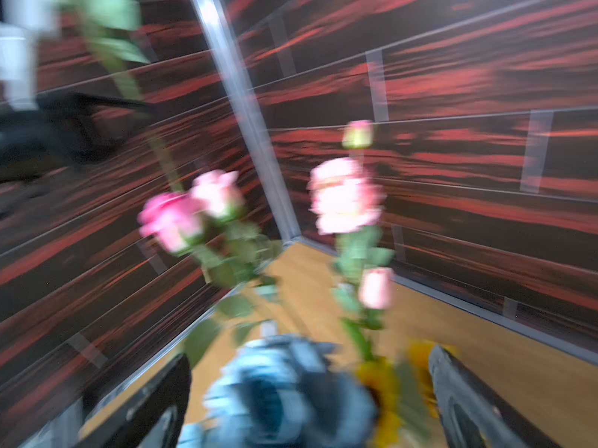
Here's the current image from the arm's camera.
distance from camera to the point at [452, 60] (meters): 0.350
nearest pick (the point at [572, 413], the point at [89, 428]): point at [572, 413]
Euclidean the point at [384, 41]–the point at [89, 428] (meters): 0.964
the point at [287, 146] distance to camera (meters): 0.731
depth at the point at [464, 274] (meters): 0.517
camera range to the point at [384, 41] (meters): 0.402
